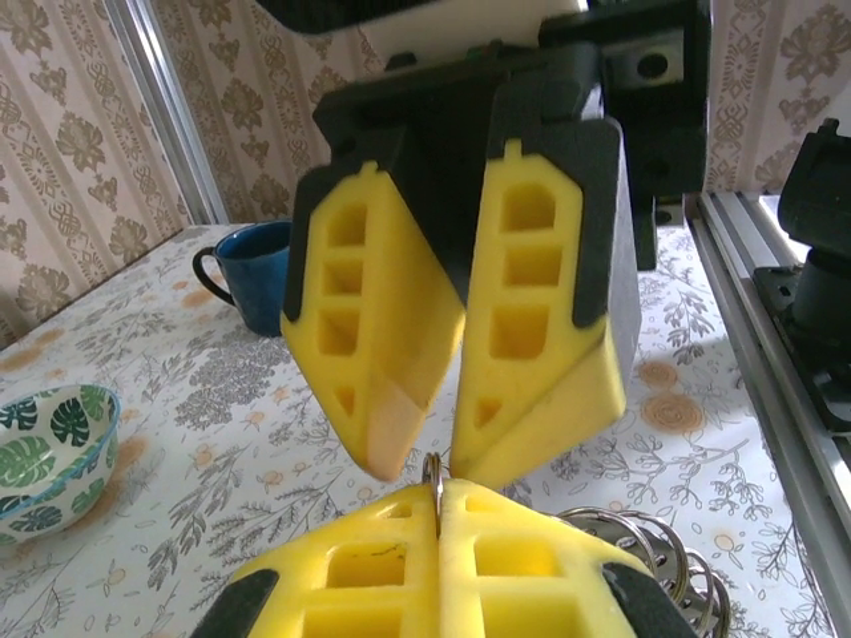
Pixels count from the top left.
what's the side-to-side gap from the fingers to the leaf-patterned bowl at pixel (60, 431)
a: right: 27.2 cm
b: left: 27.2 cm
b
What is the depth gap between the gripper fingertips and the leaf-patterned bowl, along the approach direction only?
a: 23.0 cm
b: 34.2 cm
a
